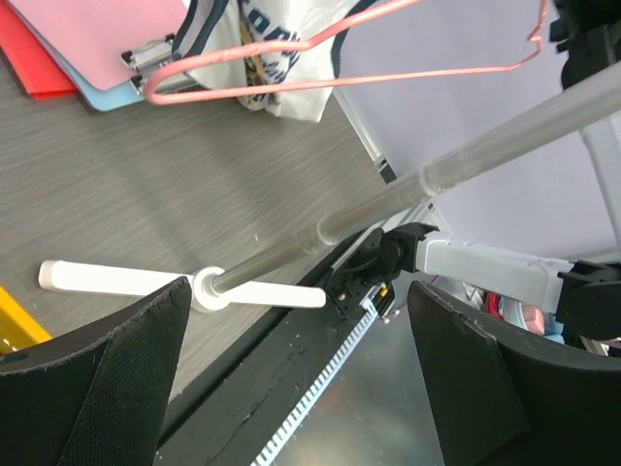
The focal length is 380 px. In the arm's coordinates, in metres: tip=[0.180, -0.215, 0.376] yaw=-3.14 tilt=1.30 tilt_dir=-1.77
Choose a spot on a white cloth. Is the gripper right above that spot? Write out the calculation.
White cloth: pixel (216, 24)
Going straight down, the gripper lands at: (110, 343)
Gap right in the image ≈ 0.006 m
Gap up in the image ≈ 0.286 m
Image right, in the arm's axes = (cos(yaw), sin(yaw)) = (cos(-3.14), sin(-3.14)) = (-1.000, -0.002)
Image up, in the arm's axes = (-sin(yaw), cos(yaw)) = (0.002, -1.000)
Move = gap right * image right + gap up * image up = 0.006 * (-1.000, -0.002) + 0.286 * (0.002, -1.000) = (-0.005, -0.286) m
New position = tip + move = (0.180, -0.215) + (-0.005, -0.286) = (0.175, -0.501) m
Distance to move = sqrt((-0.005)^2 + (-0.286)^2) = 0.286 m
Lined up (within 0.02 m)? 0.286 >= 0.02, so no
